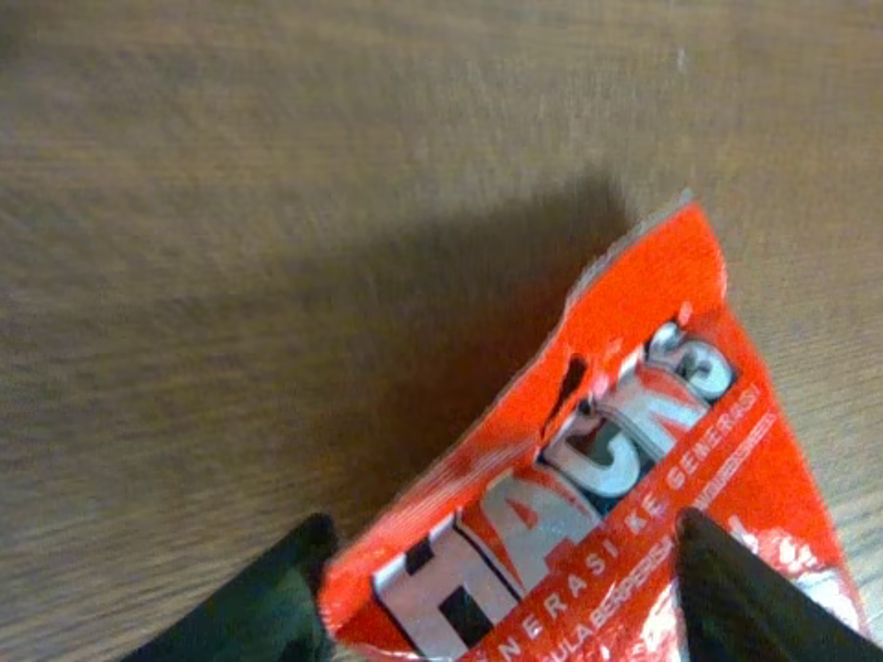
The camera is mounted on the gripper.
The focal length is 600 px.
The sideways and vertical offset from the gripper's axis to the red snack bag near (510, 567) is 0.1 cm to the right and 0.7 cm down.
